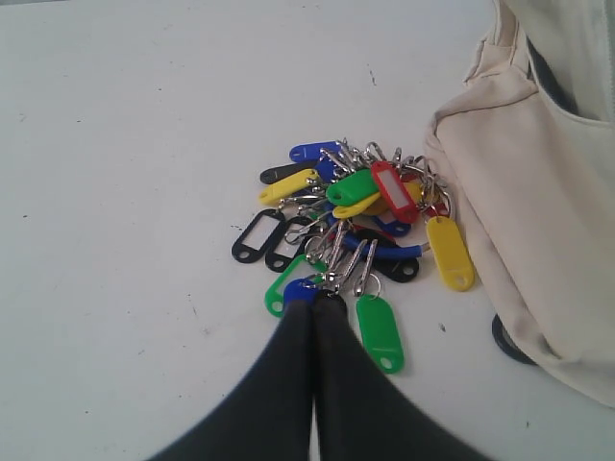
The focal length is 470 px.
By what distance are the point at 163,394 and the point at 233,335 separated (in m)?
0.04

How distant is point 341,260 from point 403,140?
0.14 m

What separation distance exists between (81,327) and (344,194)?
169 millimetres

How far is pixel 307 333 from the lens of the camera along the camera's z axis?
9.7cm

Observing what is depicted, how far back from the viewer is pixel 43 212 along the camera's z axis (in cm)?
33.3

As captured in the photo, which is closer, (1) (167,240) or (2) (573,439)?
(2) (573,439)

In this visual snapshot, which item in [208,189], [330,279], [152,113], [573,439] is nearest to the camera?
[573,439]

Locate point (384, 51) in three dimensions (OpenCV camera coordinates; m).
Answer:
(0.082, -0.164, 0.493)

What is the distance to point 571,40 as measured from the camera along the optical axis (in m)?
0.20

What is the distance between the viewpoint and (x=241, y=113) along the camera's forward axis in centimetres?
42.1

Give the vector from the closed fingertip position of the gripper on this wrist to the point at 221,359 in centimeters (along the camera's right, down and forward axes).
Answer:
(-4.6, 4.6, 12.7)

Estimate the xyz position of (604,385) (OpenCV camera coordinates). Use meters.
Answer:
(0.135, 0.080, 0.215)

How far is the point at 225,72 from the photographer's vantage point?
0.48m

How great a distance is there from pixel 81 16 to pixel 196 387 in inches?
20.95

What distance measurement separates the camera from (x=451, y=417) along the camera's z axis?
222 mm

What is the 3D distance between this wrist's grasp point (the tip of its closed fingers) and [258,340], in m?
0.14

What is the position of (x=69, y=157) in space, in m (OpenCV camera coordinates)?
(-0.189, -0.041, 0.381)

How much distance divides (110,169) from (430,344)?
0.27m

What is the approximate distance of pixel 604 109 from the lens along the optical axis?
0.599 ft

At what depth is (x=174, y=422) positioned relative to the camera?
0.734 feet

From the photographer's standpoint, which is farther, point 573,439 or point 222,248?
point 222,248

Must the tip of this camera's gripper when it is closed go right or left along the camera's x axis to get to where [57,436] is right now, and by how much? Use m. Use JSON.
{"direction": "left", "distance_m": 0.116}

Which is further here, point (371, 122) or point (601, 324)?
point (371, 122)

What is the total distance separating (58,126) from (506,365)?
0.39 meters

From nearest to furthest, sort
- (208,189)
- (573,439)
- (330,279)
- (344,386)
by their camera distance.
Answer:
(344,386), (573,439), (330,279), (208,189)

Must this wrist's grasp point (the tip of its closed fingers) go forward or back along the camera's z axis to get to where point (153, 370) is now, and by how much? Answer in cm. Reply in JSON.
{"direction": "forward", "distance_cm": 12.4}

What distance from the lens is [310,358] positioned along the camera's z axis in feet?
0.29
